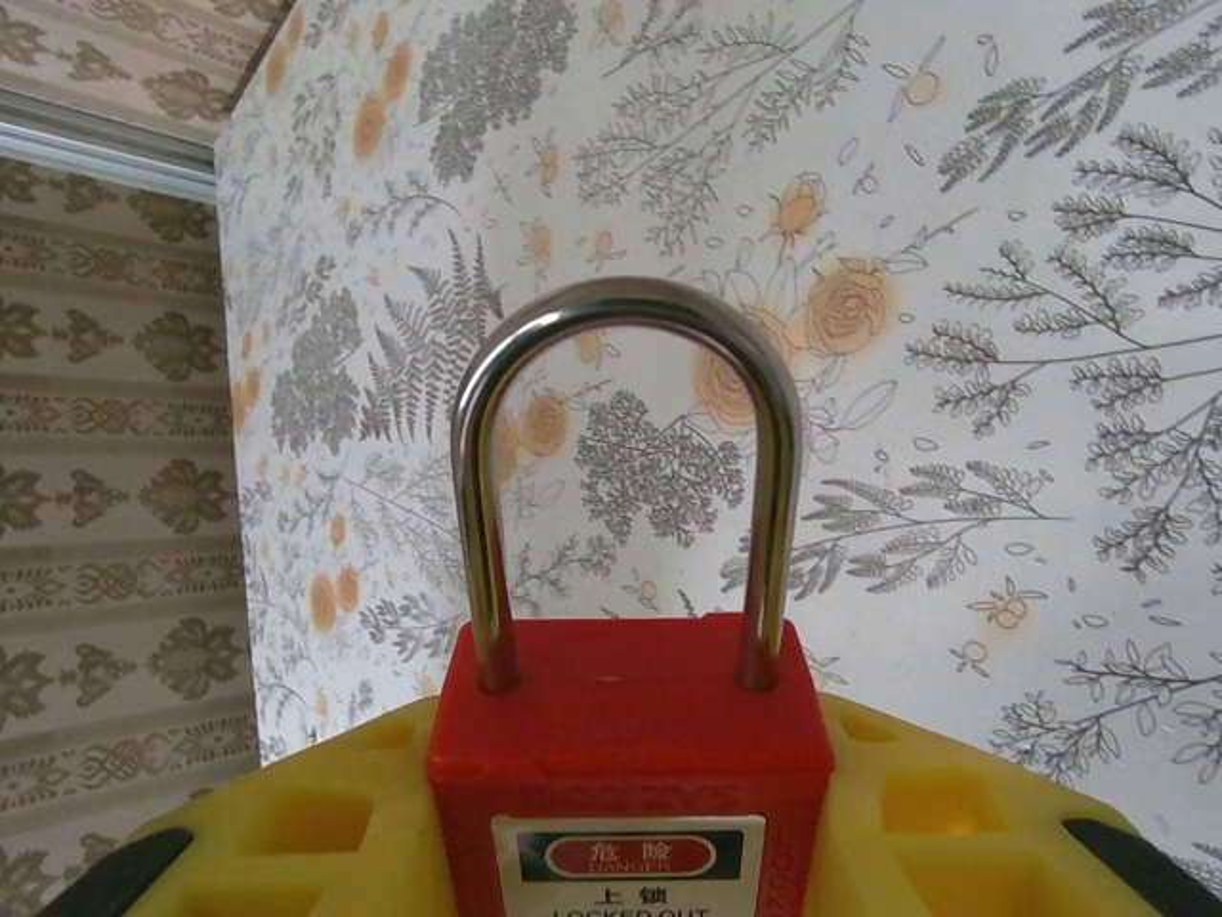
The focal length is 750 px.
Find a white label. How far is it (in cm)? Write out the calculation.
Position in the image: (566, 868)
Opposite edges: (499, 866), (760, 866)
Size in the image = 760 - 499 = 261 px
True size ≈ 2.7 cm
Distance from the camera = focal length * true size / size in the image = 750 * 2.7 / 261 = 7.8 cm
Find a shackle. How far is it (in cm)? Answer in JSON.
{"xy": [673, 306], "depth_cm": 6.4}
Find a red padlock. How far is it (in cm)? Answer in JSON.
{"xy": [621, 778], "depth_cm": 7.0}
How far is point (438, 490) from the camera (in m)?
0.39
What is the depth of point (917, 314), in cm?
21.2
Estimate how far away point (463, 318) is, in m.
0.38
